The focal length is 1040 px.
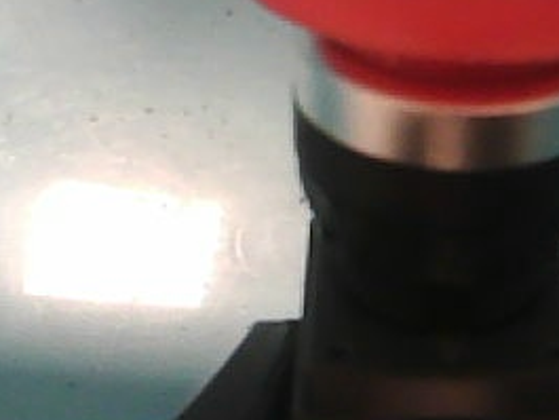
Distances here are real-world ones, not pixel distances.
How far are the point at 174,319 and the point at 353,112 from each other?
0.08 m

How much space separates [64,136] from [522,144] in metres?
0.09

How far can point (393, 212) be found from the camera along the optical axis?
3.50 inches

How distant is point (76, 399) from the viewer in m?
0.17

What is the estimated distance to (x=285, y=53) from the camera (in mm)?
145

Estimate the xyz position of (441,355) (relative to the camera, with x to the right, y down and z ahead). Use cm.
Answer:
(1.5, 1.4, 9.7)

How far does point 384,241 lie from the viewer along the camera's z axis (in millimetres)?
92

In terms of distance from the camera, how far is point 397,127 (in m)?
0.08

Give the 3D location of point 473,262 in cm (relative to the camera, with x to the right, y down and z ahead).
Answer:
(1.7, 0.5, 9.1)

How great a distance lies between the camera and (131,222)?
0.517 feet

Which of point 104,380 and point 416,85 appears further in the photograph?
point 104,380

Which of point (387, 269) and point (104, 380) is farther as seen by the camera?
point (104, 380)

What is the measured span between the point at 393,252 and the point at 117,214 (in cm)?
7.3

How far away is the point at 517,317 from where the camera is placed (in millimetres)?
100

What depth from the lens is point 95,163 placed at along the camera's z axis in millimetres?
155

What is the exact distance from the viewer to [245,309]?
160 millimetres

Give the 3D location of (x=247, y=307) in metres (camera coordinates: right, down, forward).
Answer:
(-0.005, 0.015, 0.160)

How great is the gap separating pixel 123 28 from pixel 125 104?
11mm

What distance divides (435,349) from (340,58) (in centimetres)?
3.0

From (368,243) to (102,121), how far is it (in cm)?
7.0

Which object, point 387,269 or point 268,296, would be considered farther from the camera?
point 268,296
